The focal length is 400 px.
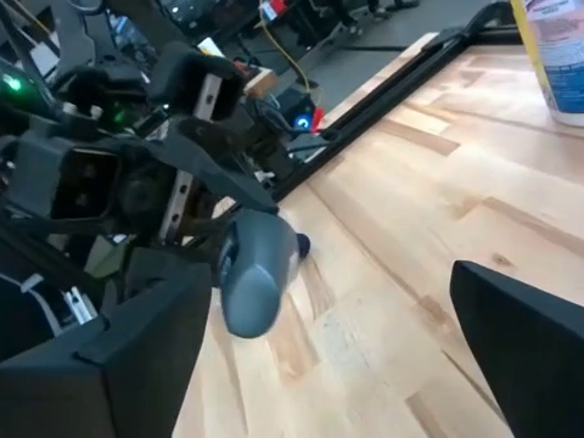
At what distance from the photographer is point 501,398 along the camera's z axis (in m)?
0.087

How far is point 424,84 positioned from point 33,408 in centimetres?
67.9

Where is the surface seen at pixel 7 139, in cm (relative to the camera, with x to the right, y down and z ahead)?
(-17.4, -4.9, 24.4)

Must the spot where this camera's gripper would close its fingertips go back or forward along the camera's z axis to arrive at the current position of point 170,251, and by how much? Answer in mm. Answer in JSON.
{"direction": "forward", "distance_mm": 145}

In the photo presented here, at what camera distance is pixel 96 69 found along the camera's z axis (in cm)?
30.4

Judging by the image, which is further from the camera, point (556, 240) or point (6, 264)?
point (6, 264)

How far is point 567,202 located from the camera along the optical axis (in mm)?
314

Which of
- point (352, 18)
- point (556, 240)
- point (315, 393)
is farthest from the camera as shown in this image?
point (352, 18)

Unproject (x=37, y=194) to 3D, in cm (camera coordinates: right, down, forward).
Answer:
(-13.7, -1.3, 21.6)

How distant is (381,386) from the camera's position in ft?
0.988

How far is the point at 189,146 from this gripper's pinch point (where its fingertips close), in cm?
15.3

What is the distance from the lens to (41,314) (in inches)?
81.75

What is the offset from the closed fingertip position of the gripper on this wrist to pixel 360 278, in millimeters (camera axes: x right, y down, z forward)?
(56, 42, 293)

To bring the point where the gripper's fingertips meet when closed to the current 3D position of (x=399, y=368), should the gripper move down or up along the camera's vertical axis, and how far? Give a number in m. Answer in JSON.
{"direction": "down", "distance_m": 0.097}

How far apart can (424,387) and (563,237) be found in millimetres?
155

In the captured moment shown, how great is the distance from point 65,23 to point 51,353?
406 millimetres

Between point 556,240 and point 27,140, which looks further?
point 556,240

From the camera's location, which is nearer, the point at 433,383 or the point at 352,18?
the point at 433,383

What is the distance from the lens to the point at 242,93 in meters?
0.275

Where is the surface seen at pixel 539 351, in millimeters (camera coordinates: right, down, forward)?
(47, 25, 74)

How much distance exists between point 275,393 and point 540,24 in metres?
0.388

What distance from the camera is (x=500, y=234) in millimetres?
333

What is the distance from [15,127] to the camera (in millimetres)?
247

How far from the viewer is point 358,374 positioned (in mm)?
321

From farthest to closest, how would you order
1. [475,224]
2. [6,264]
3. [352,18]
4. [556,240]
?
[352,18]
[6,264]
[475,224]
[556,240]

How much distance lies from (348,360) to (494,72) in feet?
1.420

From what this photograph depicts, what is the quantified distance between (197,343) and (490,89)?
0.529 meters
